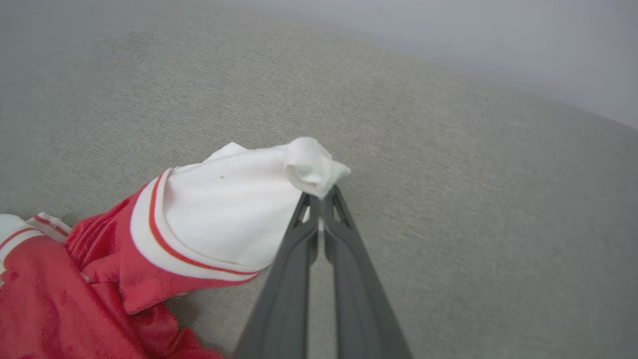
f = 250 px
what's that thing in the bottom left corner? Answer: it's a piece of red and white clothing, bunched up.
Estimate how far from the lens the point at (226, 237) is. I need it in meters. Just the number. Answer: 0.111
Would you say the point at (126, 224) lies more than 0.26 metres from where the camera is? Answer: no
When you look at this picture and think about how far things are from the camera, which would you say is nearer, the point at (207, 149) or the point at (235, 210)? Answer: point at (235, 210)
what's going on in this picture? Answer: a dark two-fingered gripper is at a bit of white fabric on a red and white garment, which is lying on a plain grey surface.
please estimate depth for the point at (380, 267)
I need it in meters. Just the number. Answer: 0.188
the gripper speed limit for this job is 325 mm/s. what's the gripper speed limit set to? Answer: 325 mm/s
